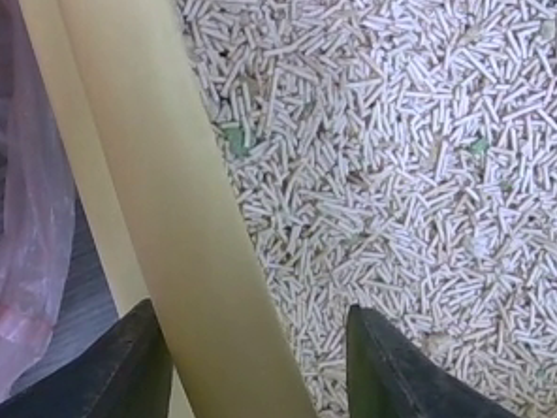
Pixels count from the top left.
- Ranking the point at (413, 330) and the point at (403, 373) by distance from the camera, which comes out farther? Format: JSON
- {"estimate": "point at (413, 330)"}
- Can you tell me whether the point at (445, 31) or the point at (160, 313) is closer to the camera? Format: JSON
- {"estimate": "point at (160, 313)"}
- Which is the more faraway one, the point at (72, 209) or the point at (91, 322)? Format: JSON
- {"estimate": "point at (91, 322)"}
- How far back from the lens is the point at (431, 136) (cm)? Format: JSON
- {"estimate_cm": 21}
